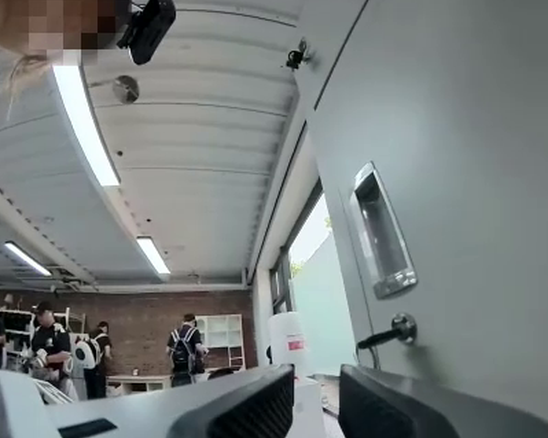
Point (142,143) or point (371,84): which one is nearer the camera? point (371,84)
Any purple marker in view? nope
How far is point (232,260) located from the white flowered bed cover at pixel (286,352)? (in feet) I'd need a view that shows the white flowered bed cover, and this one doesn't.
